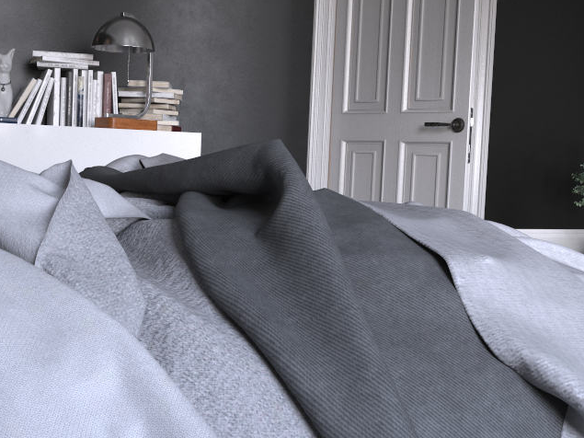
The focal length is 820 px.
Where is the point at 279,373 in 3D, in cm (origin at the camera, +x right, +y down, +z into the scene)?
(-1, 16, 84)

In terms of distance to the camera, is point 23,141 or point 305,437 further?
point 23,141

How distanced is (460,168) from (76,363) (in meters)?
3.87

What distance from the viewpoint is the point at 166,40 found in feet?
15.5

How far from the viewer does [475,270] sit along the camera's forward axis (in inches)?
40.5

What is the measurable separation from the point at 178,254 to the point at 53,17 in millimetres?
3752

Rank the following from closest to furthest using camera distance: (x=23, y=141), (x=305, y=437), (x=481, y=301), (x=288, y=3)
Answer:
(x=305, y=437) → (x=481, y=301) → (x=23, y=141) → (x=288, y=3)

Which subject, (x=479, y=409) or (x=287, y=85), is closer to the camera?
(x=479, y=409)

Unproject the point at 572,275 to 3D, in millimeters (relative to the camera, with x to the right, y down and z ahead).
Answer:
(370, 74, 1102)

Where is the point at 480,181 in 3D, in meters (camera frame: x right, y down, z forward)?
(1.31, -0.26, 5.74)

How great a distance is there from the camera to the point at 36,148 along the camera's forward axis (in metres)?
3.83

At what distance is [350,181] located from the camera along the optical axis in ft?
16.8

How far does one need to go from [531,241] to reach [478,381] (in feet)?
1.58

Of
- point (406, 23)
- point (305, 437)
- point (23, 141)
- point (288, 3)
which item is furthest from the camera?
point (288, 3)

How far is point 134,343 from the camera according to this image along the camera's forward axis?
0.80 meters

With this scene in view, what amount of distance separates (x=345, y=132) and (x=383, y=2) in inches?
32.4

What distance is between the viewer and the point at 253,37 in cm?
495

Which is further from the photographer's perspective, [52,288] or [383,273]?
[383,273]

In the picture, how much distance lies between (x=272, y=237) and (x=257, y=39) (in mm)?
4106

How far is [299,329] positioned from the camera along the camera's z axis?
2.91ft

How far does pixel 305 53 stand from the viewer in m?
5.11

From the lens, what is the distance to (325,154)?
17.1 feet

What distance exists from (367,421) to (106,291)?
0.31 m
